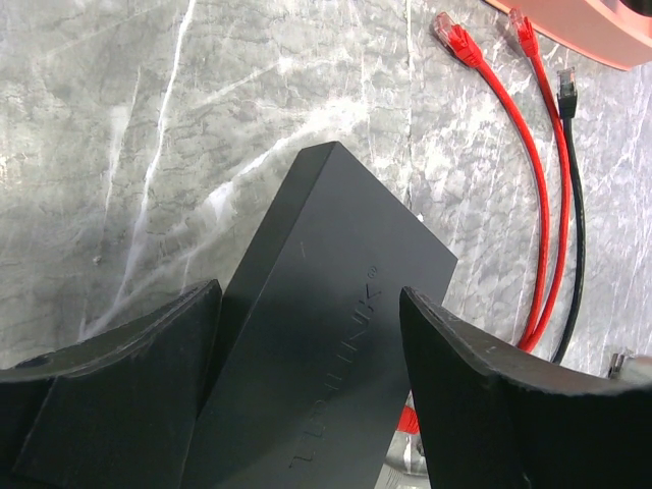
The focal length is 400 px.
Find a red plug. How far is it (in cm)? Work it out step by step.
Pixel: (451, 35)
Opposite edges: (434, 18), (481, 62)
Size in the image = √((481 - 434)² + (62 - 18)²) = 64 px
Physical size ≈ 3.9 cm
Distance from the camera = focal length × physical size / size in the image = 400 × 3.9 / 64 = 24.4 cm
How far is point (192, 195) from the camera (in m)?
0.146
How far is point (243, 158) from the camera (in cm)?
15.8
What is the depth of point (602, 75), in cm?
40.0
